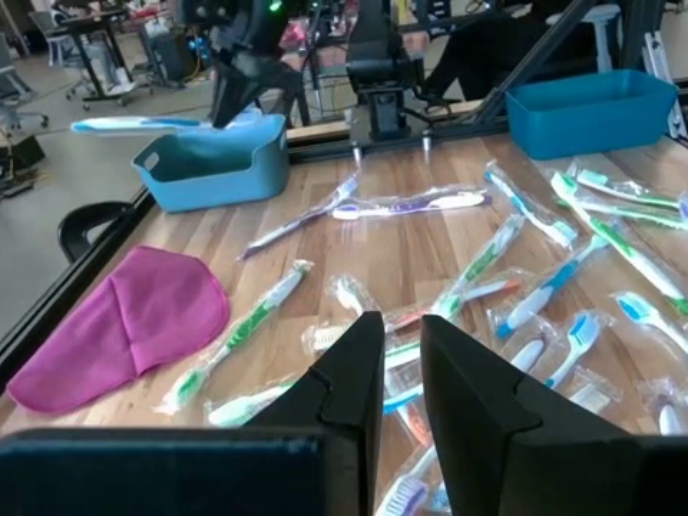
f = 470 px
(1) How much farther forward along the gripper's pointing direction is the white toothbrush at pixel (584, 330) than the fingertips?
Solution: 208 millimeters.
(2) Which way should the end effector shift to line up with the white toothbrush at pixel (584, 330), left or right?
Solution: Right.
